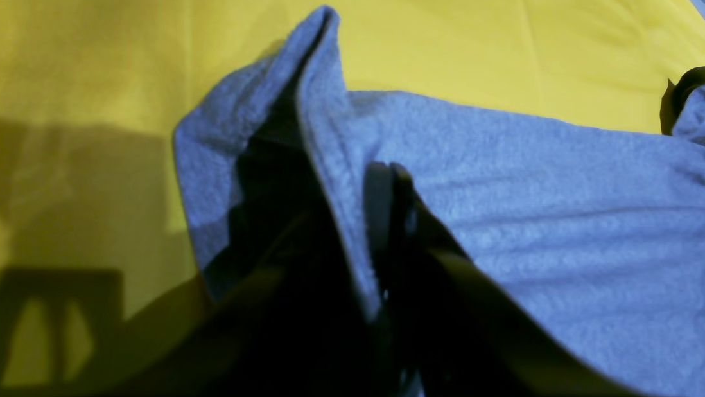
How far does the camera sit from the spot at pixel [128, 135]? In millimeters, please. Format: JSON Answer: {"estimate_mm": 115}
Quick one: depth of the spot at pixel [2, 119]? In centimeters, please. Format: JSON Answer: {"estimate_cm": 10.2}
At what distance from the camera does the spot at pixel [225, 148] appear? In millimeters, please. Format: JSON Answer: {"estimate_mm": 121}
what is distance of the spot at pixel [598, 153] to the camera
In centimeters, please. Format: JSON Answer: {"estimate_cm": 22.2}
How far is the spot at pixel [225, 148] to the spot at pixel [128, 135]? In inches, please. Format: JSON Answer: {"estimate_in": 1.1}
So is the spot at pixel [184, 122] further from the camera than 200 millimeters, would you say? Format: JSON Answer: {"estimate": false}
